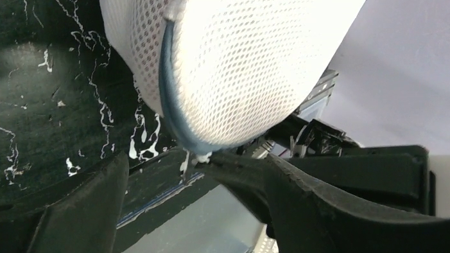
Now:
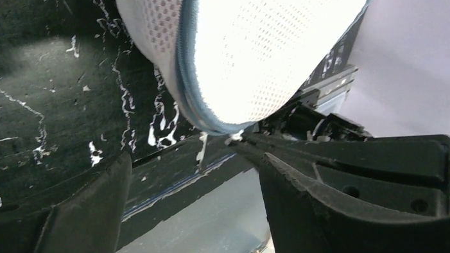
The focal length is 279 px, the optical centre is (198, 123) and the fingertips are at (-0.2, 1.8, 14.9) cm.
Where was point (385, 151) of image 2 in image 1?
[358, 166]
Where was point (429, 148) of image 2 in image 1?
[402, 161]
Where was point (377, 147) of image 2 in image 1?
[351, 162]
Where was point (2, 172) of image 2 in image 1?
out of view
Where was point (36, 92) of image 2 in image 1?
[5, 109]
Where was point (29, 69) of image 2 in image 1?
out of view
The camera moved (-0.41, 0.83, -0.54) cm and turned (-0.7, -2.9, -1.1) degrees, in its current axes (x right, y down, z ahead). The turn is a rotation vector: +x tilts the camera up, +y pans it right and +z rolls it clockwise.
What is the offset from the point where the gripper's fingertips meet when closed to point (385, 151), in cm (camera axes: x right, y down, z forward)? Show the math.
In image 1: (358, 166)
Lens distortion: small
With the camera's turn undone = (358, 166) rotated by (0.7, 2.9, 1.1) degrees = (376, 167)
Disparity in y = 167 - 151 = 16 px
Pixels from centre = 167 - 123 = 44 px
Depth = (focal length * move down - pixels from centre * move ahead) / disparity = (279 * 0.83 - 44 * (-0.54)) / 16 = (231.57 - (-23.76)) / 16 = 255.33 / 16 = 16.0 cm
Right of the camera: about 10.9 cm
Down from the camera: about 1.7 cm
Offset = (right, down, depth) - fingertips = (10.9, 1.7, 16.0) - (-0.2, 1.8, 14.9) = (11.1, -0.1, 1.1) cm
Between the fingers? no
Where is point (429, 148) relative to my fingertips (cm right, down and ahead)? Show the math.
In image 1: (402, 161)
Lens distortion: small
With the camera's turn undone = (402, 161) rotated by (0.7, 2.9, 1.1) degrees = (423, 163)
Disparity in y = 163 - 148 = 15 px
Pixels from centre = 163 - 123 = 40 px
Depth = (focal length * move down - pixels from centre * move ahead) / disparity = (279 * 0.83 - 40 * (-0.54)) / 15 = (231.57 - (-21.6)) / 15 = 253.17 / 15 = 16.9 cm
Right of the camera: about 14.3 cm
Down from the camera: about 1.5 cm
Offset = (right, down, depth) - fingertips = (14.3, 1.5, 16.9) - (-0.2, 1.8, 14.9) = (14.5, -0.3, 2.0) cm
Between the fingers? no
